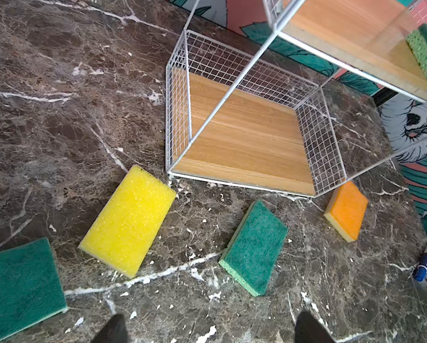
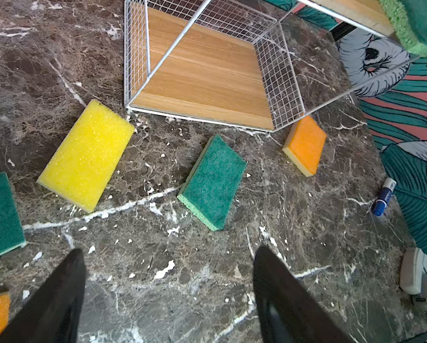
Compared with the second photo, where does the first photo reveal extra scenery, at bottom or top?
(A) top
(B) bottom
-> (A) top
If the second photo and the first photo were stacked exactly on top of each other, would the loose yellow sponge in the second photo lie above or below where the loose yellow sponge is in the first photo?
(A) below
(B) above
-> (B) above
